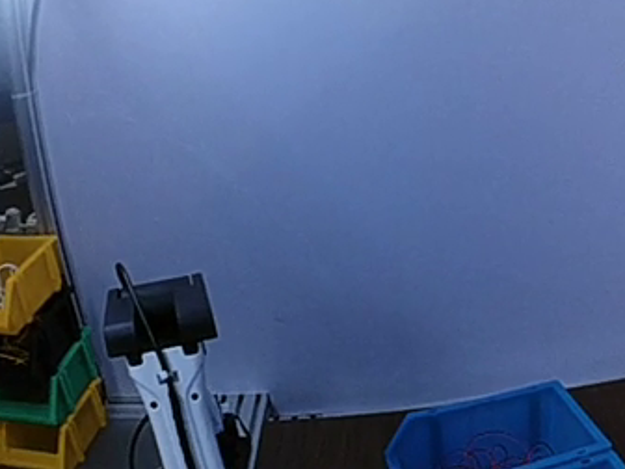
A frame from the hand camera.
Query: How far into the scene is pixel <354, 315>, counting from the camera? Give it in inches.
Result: 38.0 inches
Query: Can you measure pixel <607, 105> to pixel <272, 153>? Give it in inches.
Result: 19.1 inches
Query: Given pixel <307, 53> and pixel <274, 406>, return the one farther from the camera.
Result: pixel <274, 406>
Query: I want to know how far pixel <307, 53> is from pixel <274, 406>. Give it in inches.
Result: 22.6 inches
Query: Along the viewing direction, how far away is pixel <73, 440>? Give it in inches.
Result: 34.5 inches
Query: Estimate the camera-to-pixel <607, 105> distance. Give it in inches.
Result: 32.3 inches
